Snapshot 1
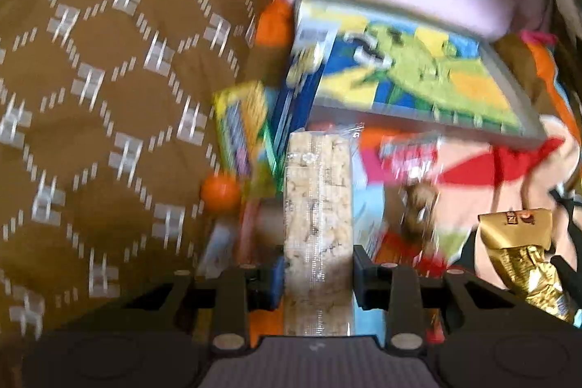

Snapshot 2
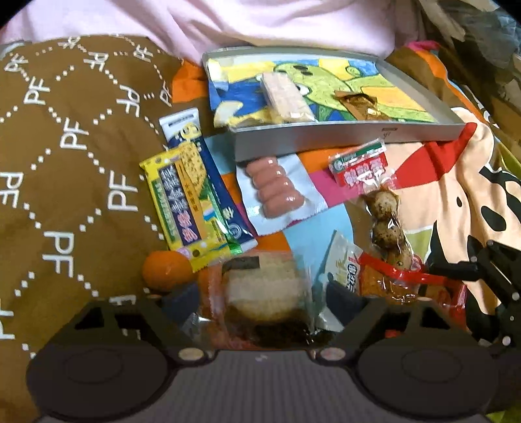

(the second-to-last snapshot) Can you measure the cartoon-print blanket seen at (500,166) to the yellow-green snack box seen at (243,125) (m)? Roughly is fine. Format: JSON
{"result_m": 0.31}
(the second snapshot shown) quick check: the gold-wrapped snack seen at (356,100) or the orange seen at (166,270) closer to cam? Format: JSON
{"result": "orange"}
